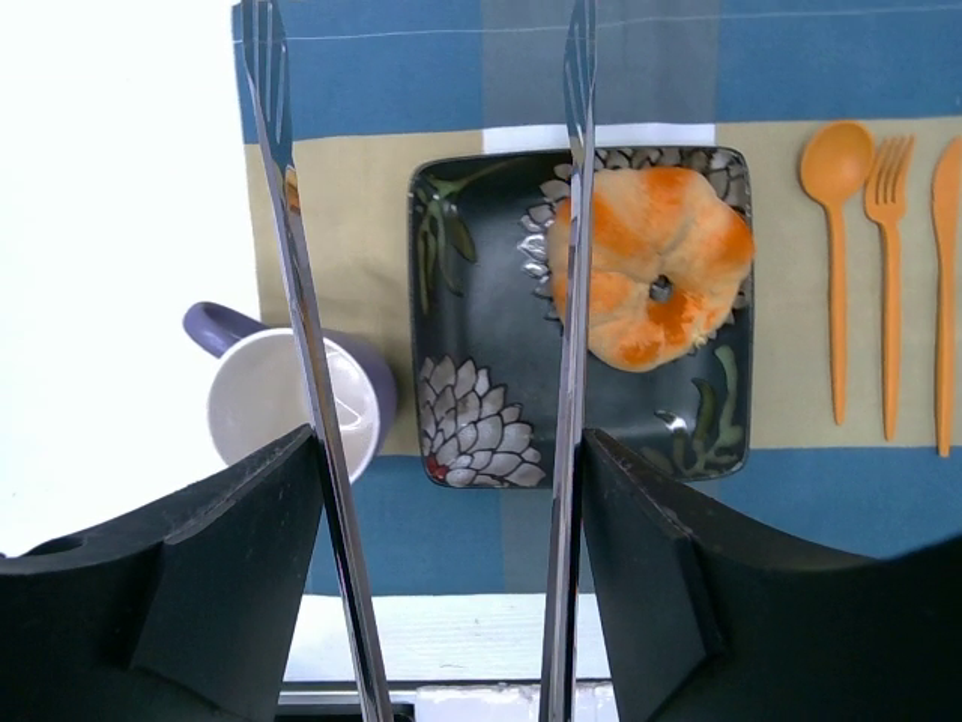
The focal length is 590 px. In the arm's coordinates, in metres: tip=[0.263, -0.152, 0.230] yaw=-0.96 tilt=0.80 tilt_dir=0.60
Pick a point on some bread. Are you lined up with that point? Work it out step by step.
Bread: at (654, 269)
Where the gripper would land if lowered straight down: (465, 369)
Offset right in the image ≈ 0.099 m
Offset up in the image ≈ 0.055 m
Image right, in the arm's axes = (cos(yaw), sin(yaw)) = (cos(-0.96), sin(-0.96)) = (0.574, -0.819)
Image up, in the arm's axes = (-sin(yaw), cos(yaw)) = (0.819, 0.574)
Move = offset right × image right + offset up × image up = 0.099 × (0.574, -0.819) + 0.055 × (0.819, 0.574) = (0.102, -0.050) m
Goal = tip + move = (0.263, -0.152) + (0.102, -0.050) = (0.365, -0.202) m
Length of the move = √(0.102² + (-0.050)²) = 0.114 m
Lined up (within 0.02 m)? 0.114 ≥ 0.02, so no
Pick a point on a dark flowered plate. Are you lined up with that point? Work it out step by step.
Dark flowered plate: at (481, 301)
Where the gripper would land if lowered straight down: (465, 369)
Offset right in the image ≈ 0.010 m
Offset up in the image ≈ 0.040 m
Image right, in the arm's axes = (cos(yaw), sin(yaw)) = (cos(-0.96), sin(-0.96)) = (0.574, -0.819)
Image up, in the arm's axes = (-sin(yaw), cos(yaw)) = (0.819, 0.574)
Move = offset right × image right + offset up × image up = 0.010 × (0.574, -0.819) + 0.040 × (0.819, 0.574) = (0.038, 0.015) m
Goal = tip + move = (0.263, -0.152) + (0.038, 0.015) = (0.301, -0.137) m
Length of the move = √(0.038² + 0.015²) = 0.041 m
Lined up (within 0.02 m)? 0.041 ≥ 0.02, so no
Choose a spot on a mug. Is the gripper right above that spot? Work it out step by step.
Mug: at (295, 408)
Where the gripper would land if lowered straight down: (465, 369)
Offset right in the image ≈ -0.098 m
Offset up in the image ≈ -0.021 m
Image right, in the arm's axes = (cos(yaw), sin(yaw)) = (cos(-0.96), sin(-0.96)) = (0.574, -0.819)
Image up, in the arm's axes = (-sin(yaw), cos(yaw)) = (0.819, 0.574)
Move = offset right × image right + offset up × image up = -0.098 × (0.574, -0.819) + (-0.021) × (0.819, 0.574) = (-0.073, 0.068) m
Goal = tip + move = (0.263, -0.152) + (-0.073, 0.068) = (0.190, -0.084) m
Length of the move = √((-0.073)² + 0.068²) = 0.100 m
Lined up (within 0.02 m)? 0.100 ≥ 0.02, so no
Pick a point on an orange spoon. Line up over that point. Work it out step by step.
Orange spoon: at (837, 166)
Where the gripper would land if lowered straight down: (465, 369)
Offset right in the image ≈ 0.215 m
Offset up in the image ≈ 0.119 m
Image right, in the arm's axes = (cos(yaw), sin(yaw)) = (cos(-0.96), sin(-0.96)) = (0.574, -0.819)
Image up, in the arm's axes = (-sin(yaw), cos(yaw)) = (0.819, 0.574)
Move = offset right × image right + offset up × image up = 0.215 × (0.574, -0.819) + 0.119 × (0.819, 0.574) = (0.221, -0.108) m
Goal = tip + move = (0.263, -0.152) + (0.221, -0.108) = (0.484, -0.260) m
Length of the move = √(0.221² + (-0.108)²) = 0.246 m
Lined up to begin with (within 0.02 m)? 0.246 ≥ 0.02, so no
